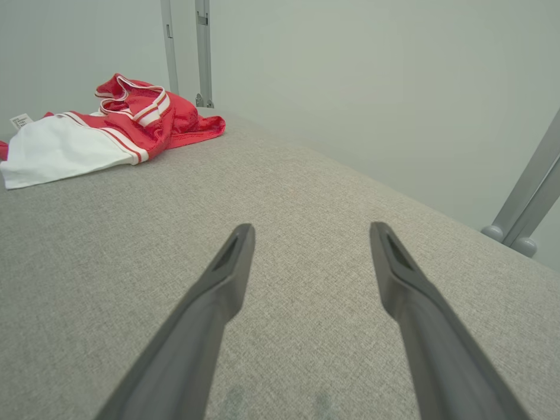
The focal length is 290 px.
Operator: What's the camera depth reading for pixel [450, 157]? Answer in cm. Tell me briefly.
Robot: The photo places pixel [450, 157] at a depth of 53.5 cm.
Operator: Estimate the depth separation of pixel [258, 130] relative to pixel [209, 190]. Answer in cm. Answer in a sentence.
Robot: How much farther pixel [258, 130] is than pixel [209, 190] from the camera: 16.4 cm.
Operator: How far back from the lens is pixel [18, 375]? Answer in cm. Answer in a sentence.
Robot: The estimated depth of pixel [18, 375] from the camera is 15.6 cm.
